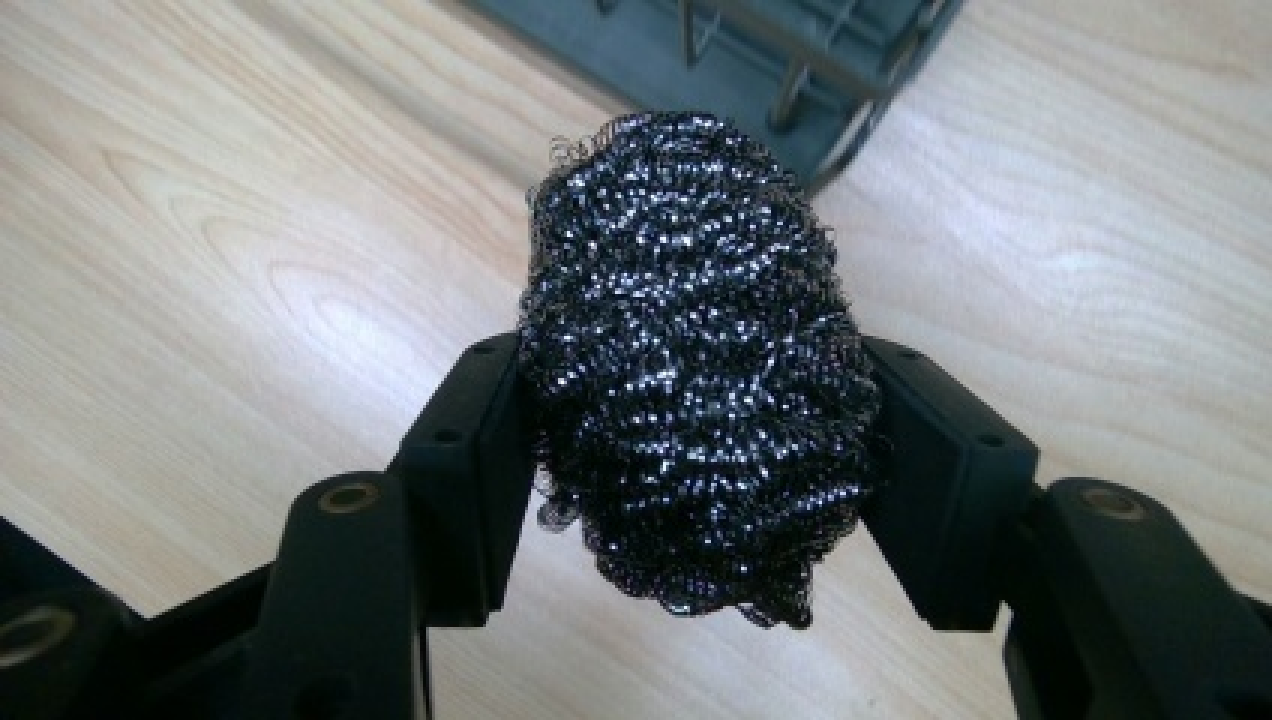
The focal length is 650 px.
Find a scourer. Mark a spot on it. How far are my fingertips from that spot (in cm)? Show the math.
Where the fingertips would meet: at (686, 397), depth ≈ 11.2 cm
Scourer: at (691, 358), depth ≈ 6.8 cm
Ahead = object depth - fingertip depth = 6.8 - 11.2 = -4.4 cm
Right of the fingertips ≈ -0.3 cm
Down from the fingertips ≈ -0.7 cm
Total distance = √(ahead² + right² + down²) = √((-4.4)² + (-0.3)² + (-0.7)²) = 4.5 cm
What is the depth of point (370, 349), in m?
0.230
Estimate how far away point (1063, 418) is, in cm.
20.8
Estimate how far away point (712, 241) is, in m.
0.071
